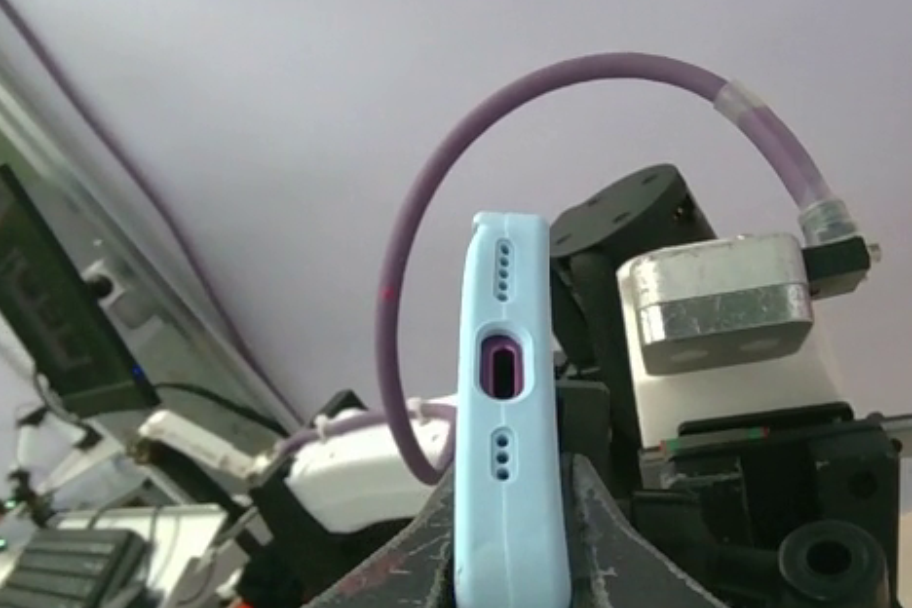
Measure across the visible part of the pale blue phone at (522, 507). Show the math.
Real size ≈ 1.2 cm
Opposite edges: (457, 509), (562, 507)
Apparent size = √((562 - 457)² + (509 - 507)²) = 105 px
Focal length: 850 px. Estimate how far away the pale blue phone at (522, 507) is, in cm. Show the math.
Depth = focal length · real size / apparent size = 850 · 1.2 / 105 = 9.7 cm
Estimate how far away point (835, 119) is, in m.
0.68
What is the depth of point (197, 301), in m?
0.78
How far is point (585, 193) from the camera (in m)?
0.72
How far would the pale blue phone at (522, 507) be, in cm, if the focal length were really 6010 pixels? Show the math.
Depth = focal length · real size / apparent size = 6010 · 1.2 / 105 = 68.7 cm
